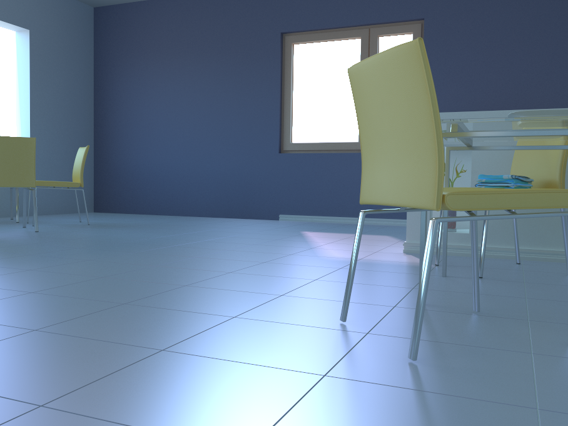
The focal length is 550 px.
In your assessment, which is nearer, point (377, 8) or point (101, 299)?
point (101, 299)

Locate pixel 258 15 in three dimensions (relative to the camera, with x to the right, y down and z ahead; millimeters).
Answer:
(-270, -2105, 5903)

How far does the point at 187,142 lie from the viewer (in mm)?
6304

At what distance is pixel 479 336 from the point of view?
56.5 inches

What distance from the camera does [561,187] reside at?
96.0 inches

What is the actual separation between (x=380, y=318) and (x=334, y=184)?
4.10 meters

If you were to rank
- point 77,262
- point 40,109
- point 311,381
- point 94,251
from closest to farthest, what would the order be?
point 311,381, point 77,262, point 94,251, point 40,109

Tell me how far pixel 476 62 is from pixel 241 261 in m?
3.47

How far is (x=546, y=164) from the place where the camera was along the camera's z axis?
2.54 meters

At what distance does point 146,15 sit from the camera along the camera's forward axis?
6.45m

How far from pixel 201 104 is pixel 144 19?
1.28 metres

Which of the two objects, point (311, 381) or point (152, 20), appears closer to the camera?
point (311, 381)

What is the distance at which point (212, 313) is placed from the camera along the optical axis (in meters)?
1.64

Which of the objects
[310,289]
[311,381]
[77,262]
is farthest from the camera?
[77,262]

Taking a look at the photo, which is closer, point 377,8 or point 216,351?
point 216,351

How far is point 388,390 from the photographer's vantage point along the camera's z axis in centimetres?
104

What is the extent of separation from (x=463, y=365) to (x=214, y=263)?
5.38 ft

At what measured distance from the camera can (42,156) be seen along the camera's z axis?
6.09 m

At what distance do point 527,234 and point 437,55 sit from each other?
9.07ft

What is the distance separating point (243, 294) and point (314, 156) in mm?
3934

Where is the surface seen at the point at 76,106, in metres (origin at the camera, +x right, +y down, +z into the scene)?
(-2.45, -1.26, 6.53)

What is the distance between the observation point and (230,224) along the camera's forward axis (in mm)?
5248

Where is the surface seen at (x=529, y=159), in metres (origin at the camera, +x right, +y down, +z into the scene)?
(1.17, -0.25, 2.66)
